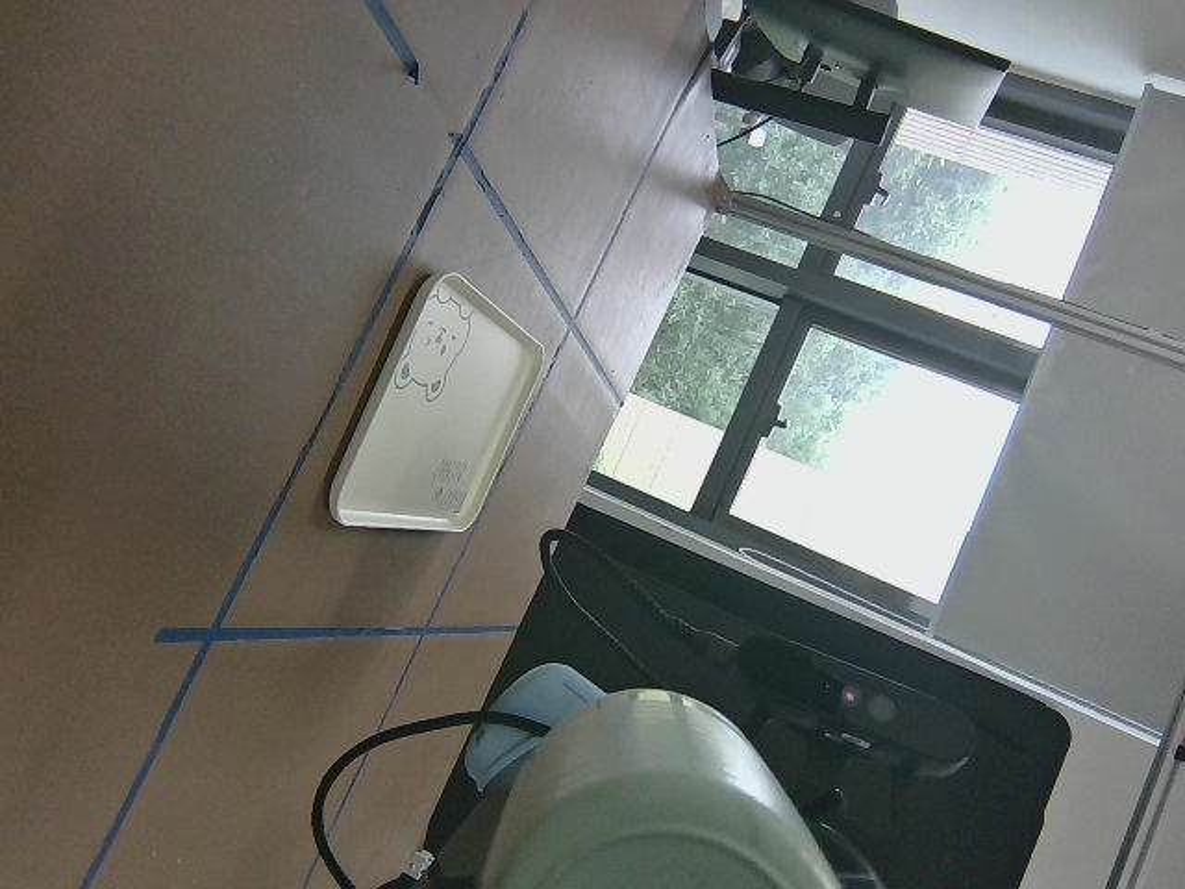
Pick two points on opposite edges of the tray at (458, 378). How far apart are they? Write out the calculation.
Actual size ≈ 22.3 cm
Edges: (391, 527), (492, 305)
Size in pixels = √((492 - 391)² + (527 - 305)²) = 244 px
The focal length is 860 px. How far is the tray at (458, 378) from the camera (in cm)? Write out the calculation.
Depth = focal length · actual size / size in pixels = 860 · 22.3 / 244 = 78.6 cm
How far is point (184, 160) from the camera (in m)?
0.417
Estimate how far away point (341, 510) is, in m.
0.685
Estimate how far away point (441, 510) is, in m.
0.882
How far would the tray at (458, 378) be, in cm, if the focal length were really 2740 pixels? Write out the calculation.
Depth = focal length · actual size / size in pixels = 2740 · 22.3 / 244 = 250.4 cm
